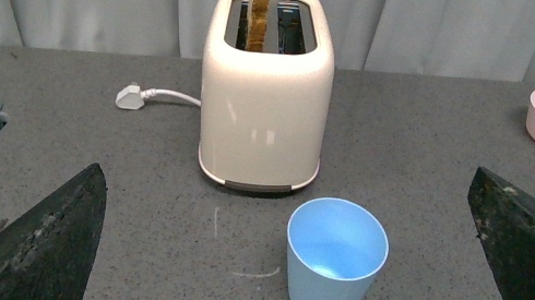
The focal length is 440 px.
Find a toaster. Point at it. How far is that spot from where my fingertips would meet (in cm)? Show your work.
Where the fingertips would meet: pixel (288, 180), depth ≈ 10.2 cm
Toaster: pixel (264, 100), depth ≈ 40.8 cm
Forward = object depth - fingertip depth = 40.8 - 10.2 = 30.6 cm
Right of the fingertips ≈ 0.9 cm
Down from the fingertips ≈ -1.9 cm
Straight-line distance = sqrt(forward^2 + right^2 + down^2) = sqrt(30.6^2 + 0.9^2 + (-1.9)^2) = 30.7 cm
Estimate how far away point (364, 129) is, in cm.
59.3
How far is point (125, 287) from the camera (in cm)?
38.2
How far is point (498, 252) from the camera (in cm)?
8.9
